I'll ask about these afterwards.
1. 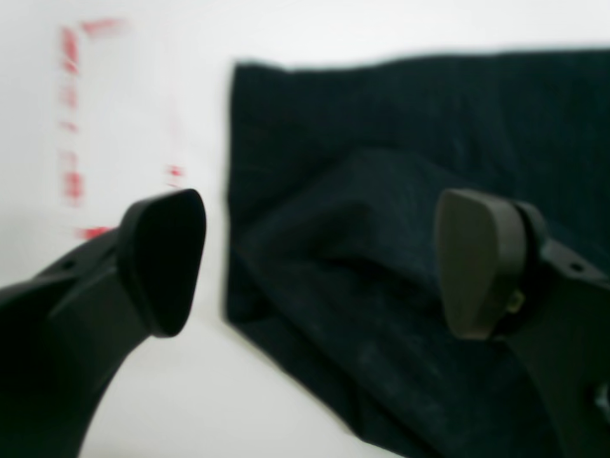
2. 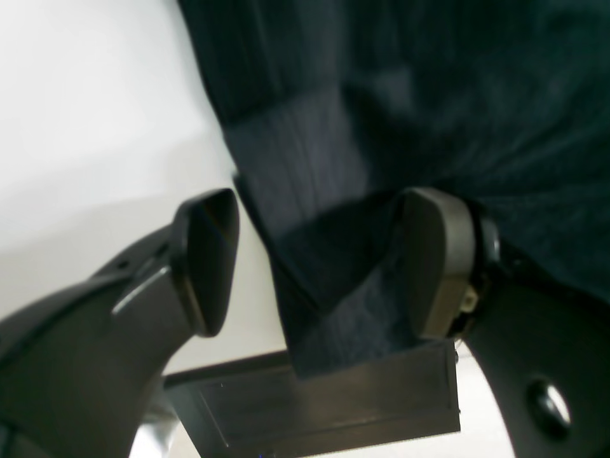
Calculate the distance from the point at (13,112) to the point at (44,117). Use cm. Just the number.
0.9
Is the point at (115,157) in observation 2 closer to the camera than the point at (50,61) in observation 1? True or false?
true
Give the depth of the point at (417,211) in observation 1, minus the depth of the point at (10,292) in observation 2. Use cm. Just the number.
5.0
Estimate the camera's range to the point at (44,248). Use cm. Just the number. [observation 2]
13.6
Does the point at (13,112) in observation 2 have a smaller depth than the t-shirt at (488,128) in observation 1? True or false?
true
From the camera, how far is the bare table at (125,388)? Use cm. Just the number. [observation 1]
22.9
